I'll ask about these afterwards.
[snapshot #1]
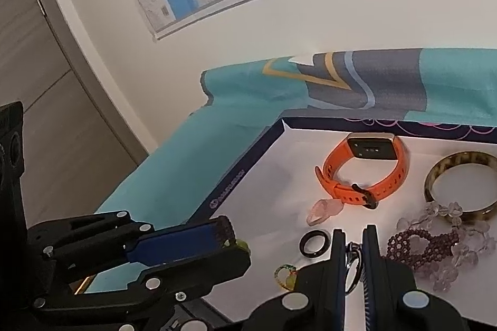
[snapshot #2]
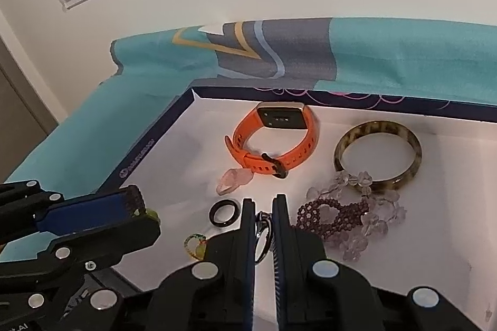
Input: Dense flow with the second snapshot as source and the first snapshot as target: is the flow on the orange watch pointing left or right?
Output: right
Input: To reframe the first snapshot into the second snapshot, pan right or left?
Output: right
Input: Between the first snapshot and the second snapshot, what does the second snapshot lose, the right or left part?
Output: left
